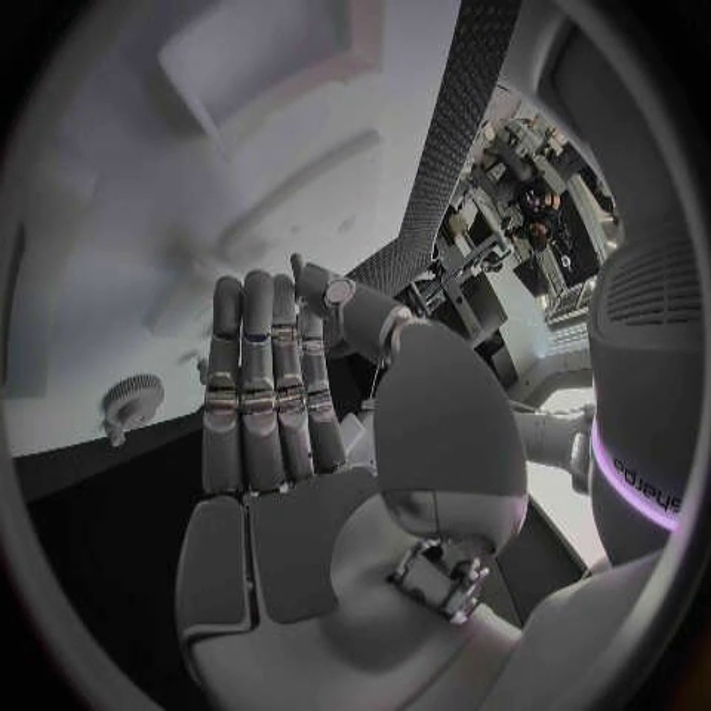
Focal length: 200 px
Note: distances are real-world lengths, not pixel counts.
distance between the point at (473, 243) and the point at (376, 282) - 147.6 cm.
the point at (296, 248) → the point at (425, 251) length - 37.1 cm.
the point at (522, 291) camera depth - 246.0 cm.
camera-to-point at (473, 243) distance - 134.3 cm.
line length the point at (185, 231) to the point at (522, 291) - 382.3 cm.
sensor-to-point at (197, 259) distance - 9.0 cm.
